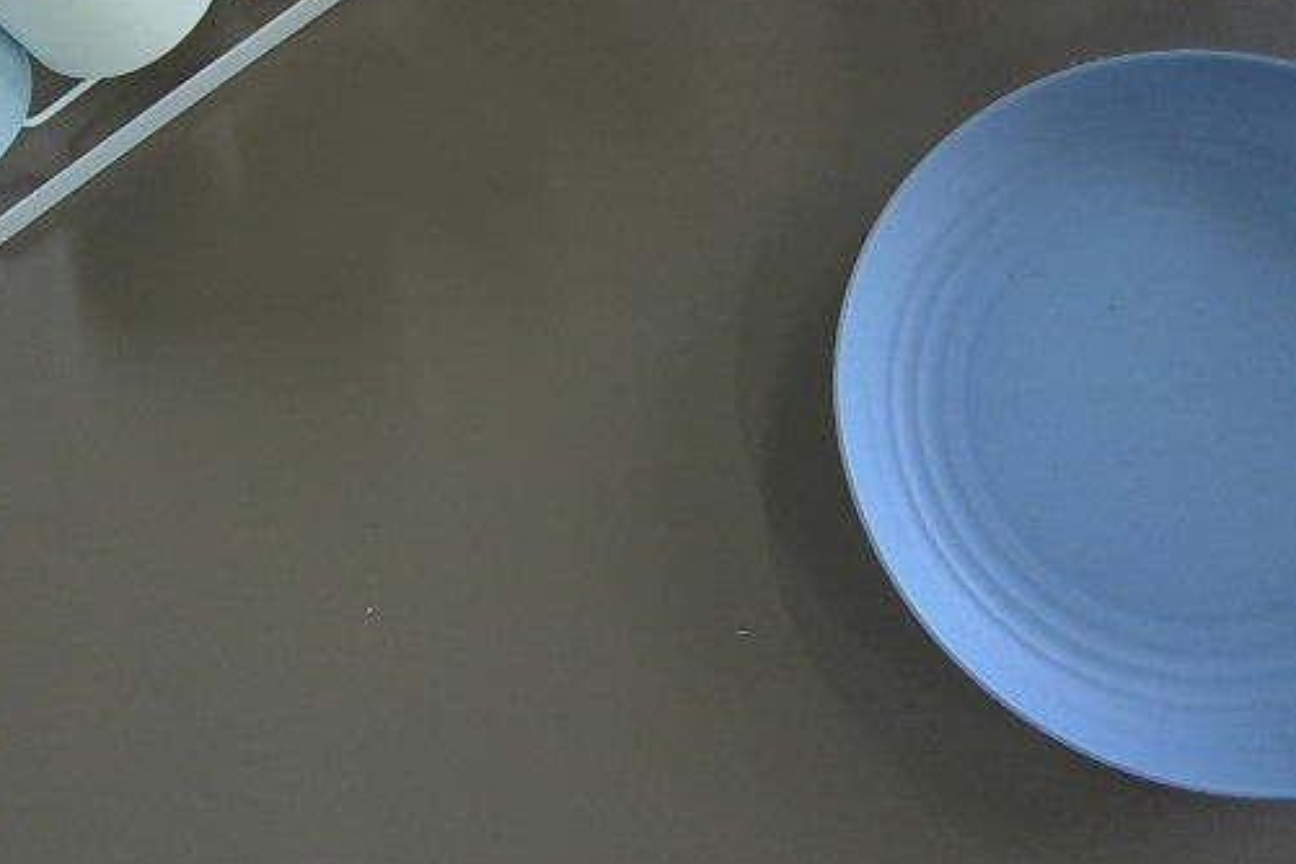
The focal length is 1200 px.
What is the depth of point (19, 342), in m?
0.454
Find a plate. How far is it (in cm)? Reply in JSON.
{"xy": [1085, 355], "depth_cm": 39.4}
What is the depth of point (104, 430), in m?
0.441
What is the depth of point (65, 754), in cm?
41.7
